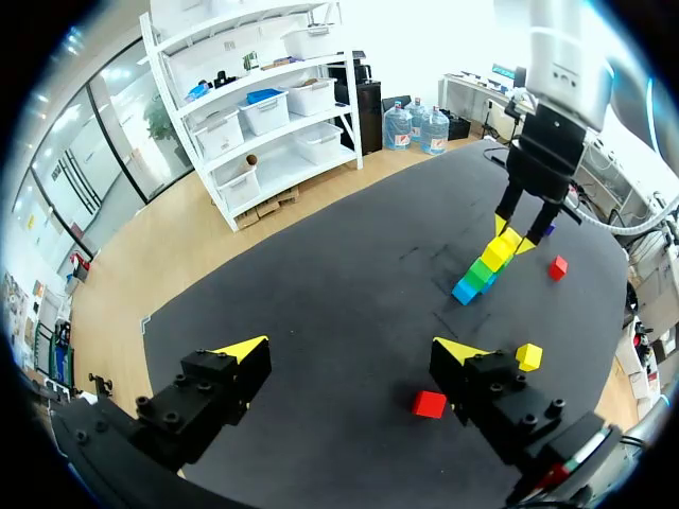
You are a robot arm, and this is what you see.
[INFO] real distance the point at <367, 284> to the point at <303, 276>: 10.1 centimetres
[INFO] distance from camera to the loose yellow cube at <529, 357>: 20.4 centimetres
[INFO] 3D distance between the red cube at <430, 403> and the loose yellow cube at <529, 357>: 15.4 centimetres
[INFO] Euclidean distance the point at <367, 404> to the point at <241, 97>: 181.6 centimetres
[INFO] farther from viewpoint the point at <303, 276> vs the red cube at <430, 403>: The point at <303, 276>
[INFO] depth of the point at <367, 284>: 33.1 centimetres
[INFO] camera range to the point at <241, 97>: 115.1 centimetres
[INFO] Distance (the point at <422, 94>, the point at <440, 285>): 258.1 centimetres
